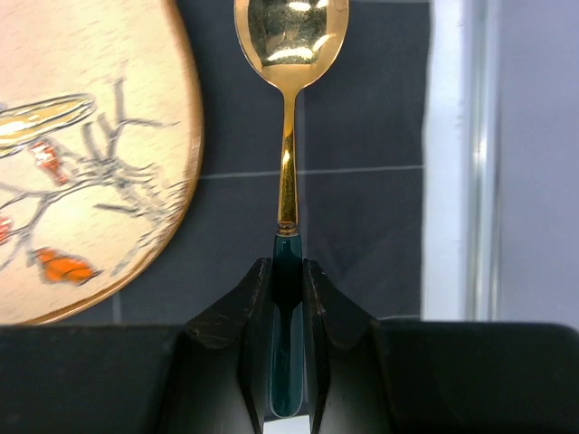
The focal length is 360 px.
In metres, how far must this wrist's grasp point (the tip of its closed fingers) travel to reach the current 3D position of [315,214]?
0.05

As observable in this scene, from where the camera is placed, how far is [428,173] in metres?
0.21

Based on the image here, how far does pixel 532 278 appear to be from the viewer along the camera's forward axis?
0.805 ft

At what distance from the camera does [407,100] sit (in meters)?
0.20

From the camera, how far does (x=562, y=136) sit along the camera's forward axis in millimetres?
214

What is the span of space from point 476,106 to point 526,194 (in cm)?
7.2

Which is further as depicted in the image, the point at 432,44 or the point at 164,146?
the point at 432,44

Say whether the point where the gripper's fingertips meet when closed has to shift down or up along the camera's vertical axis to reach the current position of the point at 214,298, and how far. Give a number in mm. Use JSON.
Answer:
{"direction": "down", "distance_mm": 23}

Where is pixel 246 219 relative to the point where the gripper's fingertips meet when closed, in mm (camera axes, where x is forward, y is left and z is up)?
(37, 21, 19)

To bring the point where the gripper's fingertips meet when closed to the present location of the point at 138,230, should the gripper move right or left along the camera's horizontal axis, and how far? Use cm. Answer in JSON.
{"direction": "left", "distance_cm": 6.7}

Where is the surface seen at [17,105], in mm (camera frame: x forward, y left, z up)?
(152, 116, 48)

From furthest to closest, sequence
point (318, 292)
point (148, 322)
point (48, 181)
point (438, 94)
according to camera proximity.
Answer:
point (438, 94), point (148, 322), point (48, 181), point (318, 292)

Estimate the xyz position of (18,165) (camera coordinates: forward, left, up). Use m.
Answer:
(0.155, 0.118, 0.022)

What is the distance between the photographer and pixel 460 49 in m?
0.21

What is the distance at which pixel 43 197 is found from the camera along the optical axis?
6.24 inches

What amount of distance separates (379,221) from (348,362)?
6.48 inches

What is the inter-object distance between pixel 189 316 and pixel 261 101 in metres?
0.12

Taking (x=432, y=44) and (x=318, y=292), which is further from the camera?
(x=432, y=44)

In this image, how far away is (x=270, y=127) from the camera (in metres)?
0.18

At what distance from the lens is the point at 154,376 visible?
0.03m

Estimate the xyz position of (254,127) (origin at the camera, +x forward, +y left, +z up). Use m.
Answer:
(0.181, 0.016, 0.045)

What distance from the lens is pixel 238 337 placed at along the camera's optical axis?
0.07 m

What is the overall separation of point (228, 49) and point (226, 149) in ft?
0.16

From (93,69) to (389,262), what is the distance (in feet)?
0.59

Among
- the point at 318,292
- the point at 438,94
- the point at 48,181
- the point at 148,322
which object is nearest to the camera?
the point at 318,292

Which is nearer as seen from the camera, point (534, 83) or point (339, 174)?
point (339, 174)

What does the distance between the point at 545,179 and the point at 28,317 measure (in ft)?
0.97
